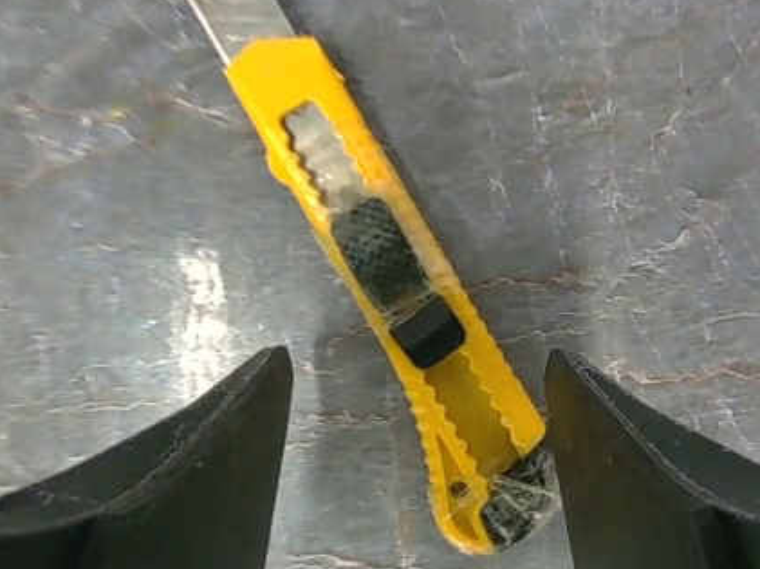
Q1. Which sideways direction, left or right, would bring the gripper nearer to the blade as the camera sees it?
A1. left

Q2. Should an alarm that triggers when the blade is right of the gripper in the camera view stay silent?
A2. yes

